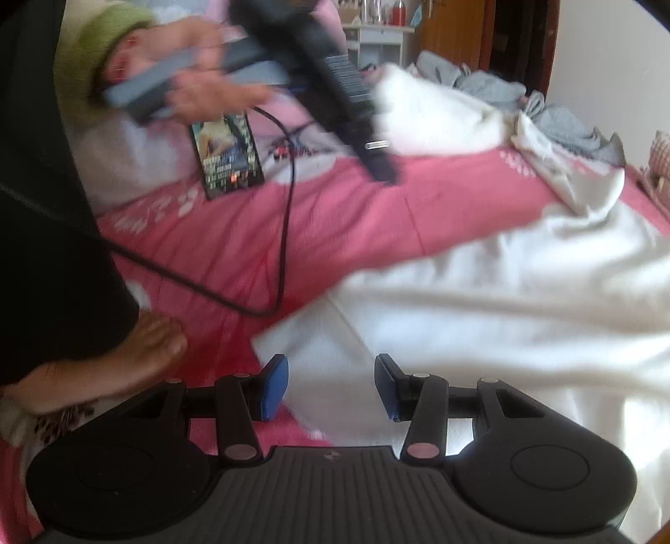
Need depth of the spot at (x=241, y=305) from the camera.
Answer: 21.5 centimetres
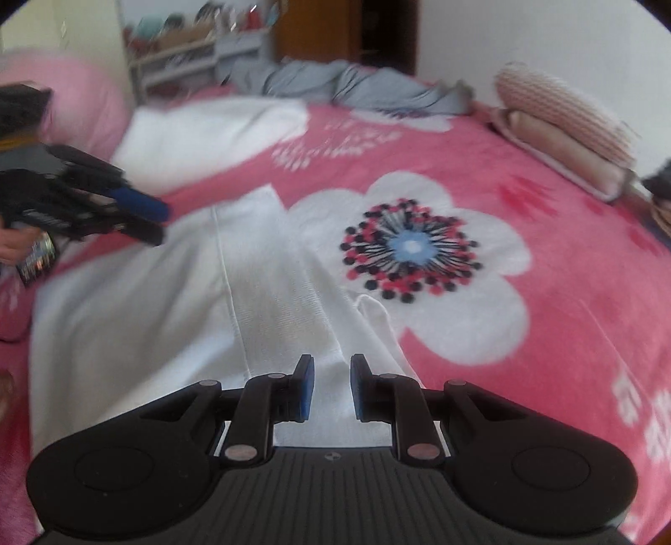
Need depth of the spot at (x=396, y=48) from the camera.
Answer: 177.9 centimetres
